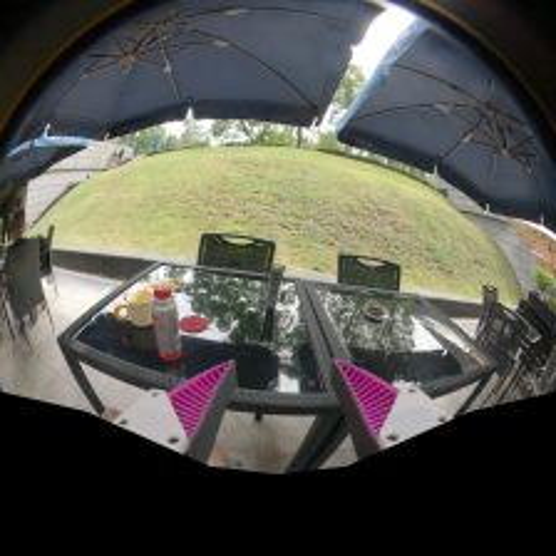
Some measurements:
- The grassy slope at (286,199): less than 200 centimeters from camera?
- Nope
- What's the additional depth of the spot at pixel (162,150) compared with the upright bottle at (167,326), in cm?
- 423.0 centimeters
- Tell me the distance between the camera and the spot at pixel (249,388). Measure in cm.
- 41.7 centimeters
- How much depth separates the spot at pixel (130,353) from the spot at pixel (242,341), in cm?
- 15.6 centimeters
- Out of the spot at pixel (294,214) and the spot at pixel (197,363), which is closer in?
- The spot at pixel (197,363)
- Checking: how far is the spot at pixel (150,145) from my camera right now, in cm?
- 449.4 centimeters
